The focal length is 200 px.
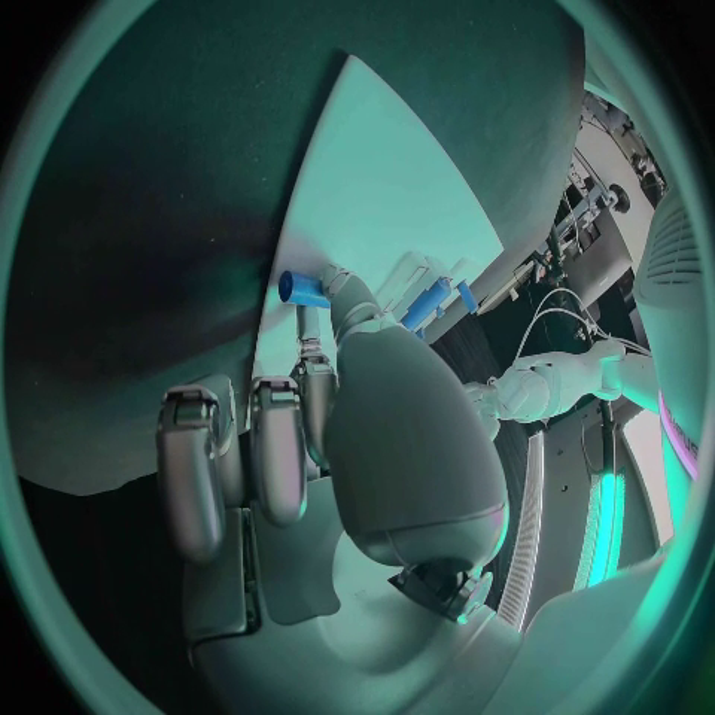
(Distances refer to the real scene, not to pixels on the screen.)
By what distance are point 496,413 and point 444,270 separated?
0.276 m

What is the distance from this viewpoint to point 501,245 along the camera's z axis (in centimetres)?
26.2

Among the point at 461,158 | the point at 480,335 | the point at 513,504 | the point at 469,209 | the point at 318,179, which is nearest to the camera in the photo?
the point at 318,179

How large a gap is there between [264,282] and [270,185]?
0.160 feet

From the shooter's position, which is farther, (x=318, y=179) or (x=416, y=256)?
(x=416, y=256)

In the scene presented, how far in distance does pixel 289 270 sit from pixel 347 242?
0.037m

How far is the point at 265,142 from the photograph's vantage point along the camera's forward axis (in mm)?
52

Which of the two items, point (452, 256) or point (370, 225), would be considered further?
point (452, 256)

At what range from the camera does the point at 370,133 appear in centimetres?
6.4

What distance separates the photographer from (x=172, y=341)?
0.091m

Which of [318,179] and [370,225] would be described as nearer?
[318,179]

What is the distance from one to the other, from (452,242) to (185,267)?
212mm

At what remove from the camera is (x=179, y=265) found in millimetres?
66

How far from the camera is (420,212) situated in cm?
12.0

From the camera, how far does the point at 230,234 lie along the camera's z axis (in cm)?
7.2

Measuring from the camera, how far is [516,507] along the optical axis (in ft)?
5.188

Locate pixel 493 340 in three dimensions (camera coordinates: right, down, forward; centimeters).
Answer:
(181.4, -16.3, 218.4)

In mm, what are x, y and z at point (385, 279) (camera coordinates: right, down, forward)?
(29, -54, 170)

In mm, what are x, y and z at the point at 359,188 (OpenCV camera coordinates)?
(4, -67, 86)

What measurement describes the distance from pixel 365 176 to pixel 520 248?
51.0cm

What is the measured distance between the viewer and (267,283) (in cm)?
10.9

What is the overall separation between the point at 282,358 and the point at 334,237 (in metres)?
0.111

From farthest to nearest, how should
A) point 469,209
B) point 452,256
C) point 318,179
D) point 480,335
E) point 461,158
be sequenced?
point 480,335 → point 452,256 → point 469,209 → point 461,158 → point 318,179
